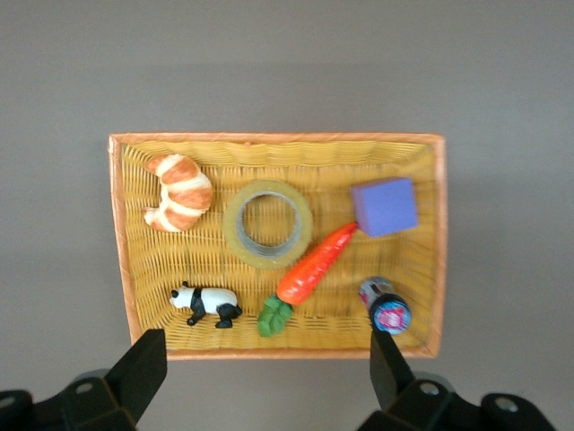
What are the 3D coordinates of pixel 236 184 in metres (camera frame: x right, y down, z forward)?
(-0.073, -0.047, 0.472)

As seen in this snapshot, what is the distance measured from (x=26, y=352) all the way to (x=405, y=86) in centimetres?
65.5

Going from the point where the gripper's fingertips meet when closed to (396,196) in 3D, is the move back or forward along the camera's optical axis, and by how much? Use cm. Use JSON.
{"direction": "forward", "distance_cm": 25.0}

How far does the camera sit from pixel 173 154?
1.414 ft

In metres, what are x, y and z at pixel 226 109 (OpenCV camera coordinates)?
(-0.084, -0.145, 0.459)

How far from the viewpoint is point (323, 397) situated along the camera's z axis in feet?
1.728

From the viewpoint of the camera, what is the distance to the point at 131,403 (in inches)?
4.65

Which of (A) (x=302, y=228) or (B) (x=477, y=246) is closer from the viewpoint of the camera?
(A) (x=302, y=228)

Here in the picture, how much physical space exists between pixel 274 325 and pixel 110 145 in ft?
1.003

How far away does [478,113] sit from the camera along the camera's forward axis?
1.537 ft

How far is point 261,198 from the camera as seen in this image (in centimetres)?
47.6

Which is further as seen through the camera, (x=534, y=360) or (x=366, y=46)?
(x=534, y=360)

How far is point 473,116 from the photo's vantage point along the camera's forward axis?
0.469 meters

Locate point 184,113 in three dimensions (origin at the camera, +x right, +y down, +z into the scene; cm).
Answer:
(-14.0, -14.0, 45.8)

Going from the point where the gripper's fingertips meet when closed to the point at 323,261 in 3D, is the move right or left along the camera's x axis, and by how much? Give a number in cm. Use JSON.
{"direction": "right", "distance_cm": 5.4}

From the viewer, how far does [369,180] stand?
47.4cm

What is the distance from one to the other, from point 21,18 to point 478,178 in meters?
0.633

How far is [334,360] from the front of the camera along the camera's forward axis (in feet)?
1.694

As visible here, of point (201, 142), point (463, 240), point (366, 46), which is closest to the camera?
point (201, 142)

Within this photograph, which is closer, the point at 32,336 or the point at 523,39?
the point at 523,39

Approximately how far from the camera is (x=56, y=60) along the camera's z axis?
1.457 feet

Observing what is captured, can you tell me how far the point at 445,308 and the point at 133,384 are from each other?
19.22 inches

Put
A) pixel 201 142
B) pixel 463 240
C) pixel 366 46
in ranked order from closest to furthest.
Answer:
pixel 201 142, pixel 366 46, pixel 463 240

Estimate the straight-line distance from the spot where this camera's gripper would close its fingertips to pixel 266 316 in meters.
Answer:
0.310

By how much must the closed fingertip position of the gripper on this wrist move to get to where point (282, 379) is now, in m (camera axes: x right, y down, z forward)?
(0.000, 0.178, 0.356)

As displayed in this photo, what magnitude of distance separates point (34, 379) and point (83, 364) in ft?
0.251

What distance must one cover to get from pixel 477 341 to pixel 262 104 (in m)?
0.467
